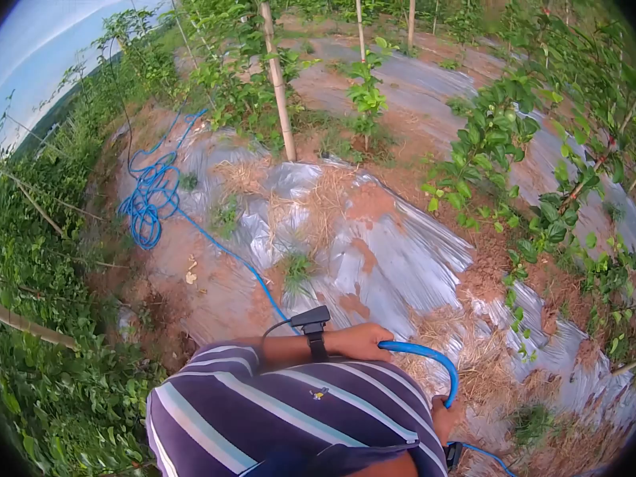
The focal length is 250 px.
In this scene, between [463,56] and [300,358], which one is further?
[463,56]

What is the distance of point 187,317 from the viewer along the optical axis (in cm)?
149.7

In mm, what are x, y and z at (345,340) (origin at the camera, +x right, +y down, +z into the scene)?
(49, 178, 402)

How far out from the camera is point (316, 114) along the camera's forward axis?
1856 millimetres

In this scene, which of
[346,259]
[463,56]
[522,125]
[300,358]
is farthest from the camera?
[463,56]

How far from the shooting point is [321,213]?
154.1 cm

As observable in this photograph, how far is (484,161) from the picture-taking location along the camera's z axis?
92.0 centimetres

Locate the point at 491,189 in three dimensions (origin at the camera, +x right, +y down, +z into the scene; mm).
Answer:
(1187, -324, 1343)

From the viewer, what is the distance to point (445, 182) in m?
1.113

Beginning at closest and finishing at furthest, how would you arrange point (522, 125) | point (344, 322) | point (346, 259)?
point (522, 125) < point (344, 322) < point (346, 259)

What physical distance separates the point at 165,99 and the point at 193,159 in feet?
7.138

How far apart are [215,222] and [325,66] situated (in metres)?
1.956

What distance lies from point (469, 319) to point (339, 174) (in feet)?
3.967

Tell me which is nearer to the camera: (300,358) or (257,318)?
(300,358)

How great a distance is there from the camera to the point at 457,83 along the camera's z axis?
1.904 m

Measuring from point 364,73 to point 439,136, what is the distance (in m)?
1.014

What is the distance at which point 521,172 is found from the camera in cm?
131.9

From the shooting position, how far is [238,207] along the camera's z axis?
5.549ft

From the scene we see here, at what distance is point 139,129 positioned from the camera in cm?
275.2

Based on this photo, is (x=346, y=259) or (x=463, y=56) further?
(x=463, y=56)

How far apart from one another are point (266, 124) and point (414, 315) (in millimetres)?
1780

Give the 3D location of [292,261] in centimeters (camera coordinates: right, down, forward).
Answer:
(-15.5, 14.1, 146.4)

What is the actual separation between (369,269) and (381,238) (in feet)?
0.651
